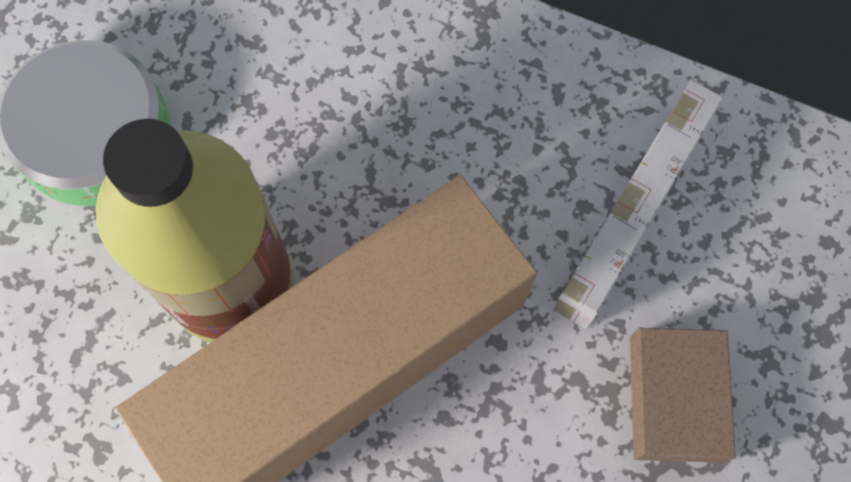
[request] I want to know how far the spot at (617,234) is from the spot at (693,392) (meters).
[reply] 0.086 m
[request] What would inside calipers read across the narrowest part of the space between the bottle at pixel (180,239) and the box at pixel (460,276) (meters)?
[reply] 0.007 m
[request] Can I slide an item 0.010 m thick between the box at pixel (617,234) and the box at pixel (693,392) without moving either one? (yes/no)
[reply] Yes
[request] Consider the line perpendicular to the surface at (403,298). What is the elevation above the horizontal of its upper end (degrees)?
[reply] 90 deg
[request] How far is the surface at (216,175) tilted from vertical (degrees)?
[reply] 31 deg
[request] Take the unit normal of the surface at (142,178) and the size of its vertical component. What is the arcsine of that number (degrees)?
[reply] 90 deg
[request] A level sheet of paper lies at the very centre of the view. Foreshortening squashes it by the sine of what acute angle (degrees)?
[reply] 73 deg
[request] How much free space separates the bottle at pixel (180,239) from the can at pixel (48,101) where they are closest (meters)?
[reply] 0.039 m
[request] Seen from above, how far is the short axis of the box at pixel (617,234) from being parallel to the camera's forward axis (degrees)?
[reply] 58 deg
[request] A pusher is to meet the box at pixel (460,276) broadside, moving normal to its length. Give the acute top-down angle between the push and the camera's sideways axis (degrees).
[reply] 53 deg
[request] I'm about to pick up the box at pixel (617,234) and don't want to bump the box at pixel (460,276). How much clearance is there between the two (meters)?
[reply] 0.016 m
